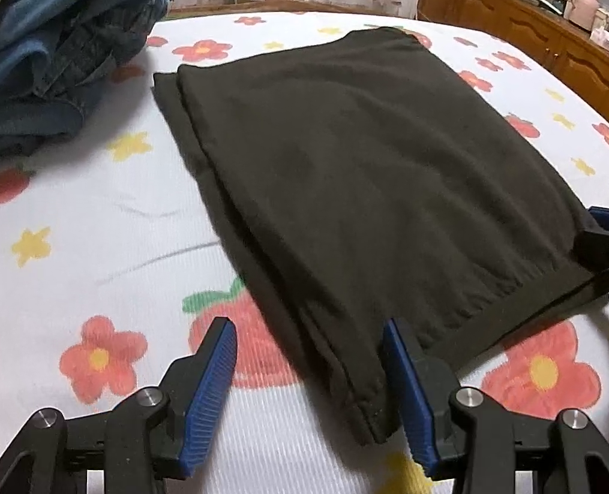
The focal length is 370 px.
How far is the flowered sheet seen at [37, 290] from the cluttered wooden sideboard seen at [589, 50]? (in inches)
64.5 in.
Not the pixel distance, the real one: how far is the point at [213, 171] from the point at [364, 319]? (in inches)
4.2 in.
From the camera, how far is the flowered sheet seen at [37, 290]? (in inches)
5.1 in.
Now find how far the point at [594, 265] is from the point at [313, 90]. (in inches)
8.1 in.
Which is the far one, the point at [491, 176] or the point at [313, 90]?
The point at [313, 90].
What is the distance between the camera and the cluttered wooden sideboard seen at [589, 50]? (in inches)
37.3 in.
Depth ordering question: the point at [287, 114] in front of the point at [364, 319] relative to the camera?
Nope.
